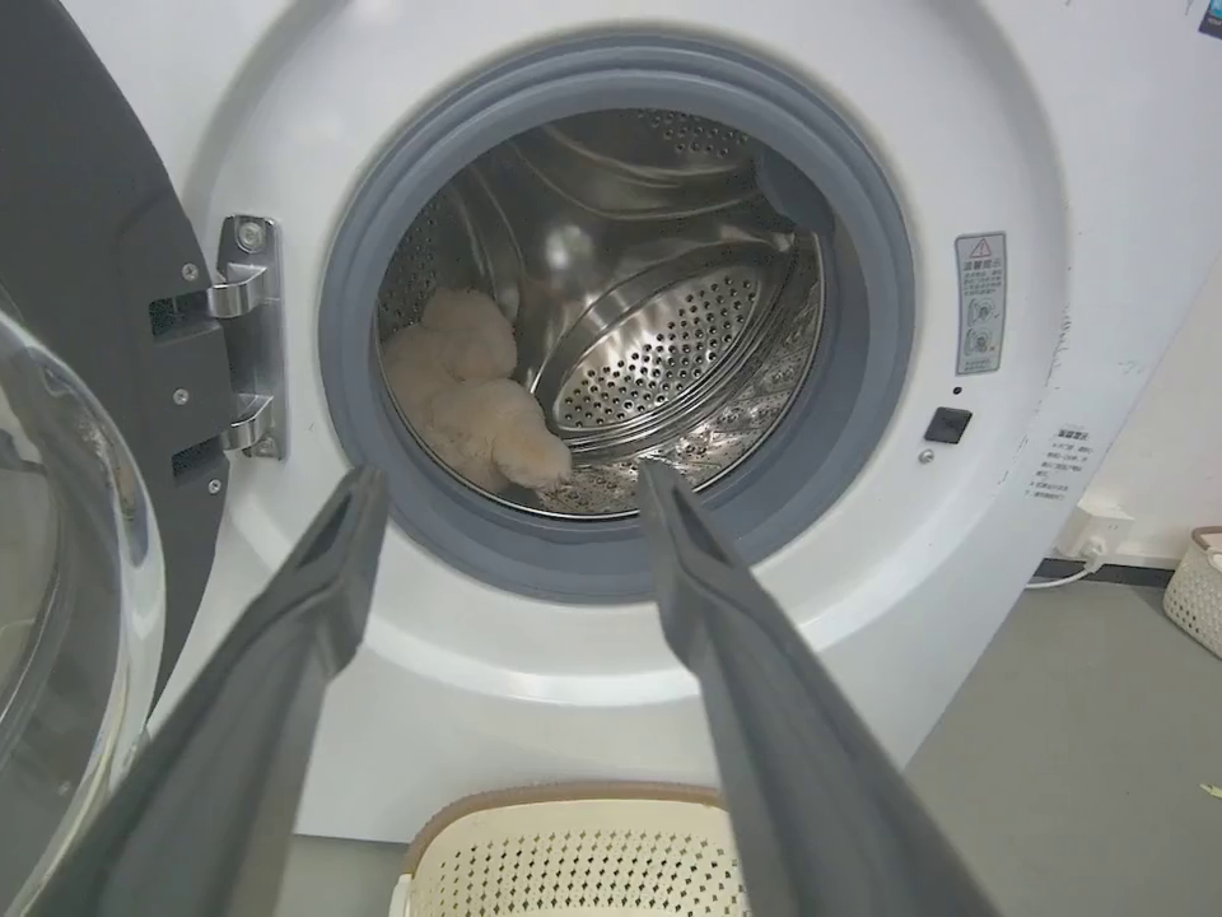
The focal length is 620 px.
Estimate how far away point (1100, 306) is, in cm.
32.1
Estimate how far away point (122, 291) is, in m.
0.25
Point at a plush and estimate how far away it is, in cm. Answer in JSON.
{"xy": [472, 412], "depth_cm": 59.9}
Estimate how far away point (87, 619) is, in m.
0.23
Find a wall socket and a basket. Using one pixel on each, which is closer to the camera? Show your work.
Wall socket: pixel (1095, 526), depth ≈ 102.2 cm
Basket: pixel (586, 848), depth ≈ 50.8 cm
Comparison: 50.8 < 102.2
Closer: basket
